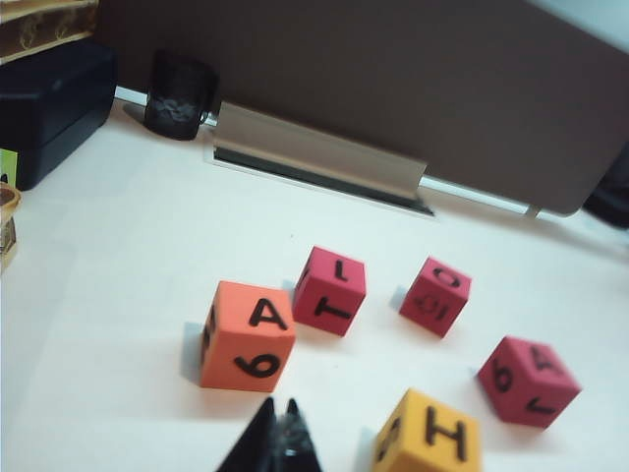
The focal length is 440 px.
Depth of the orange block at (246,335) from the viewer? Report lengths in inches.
Maybe 11.0 inches.
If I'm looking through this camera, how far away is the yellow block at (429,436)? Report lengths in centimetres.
Somewhere near 26.0 centimetres.
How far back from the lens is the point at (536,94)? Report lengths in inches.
31.5 inches or so.
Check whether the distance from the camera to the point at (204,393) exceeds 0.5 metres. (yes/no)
No.
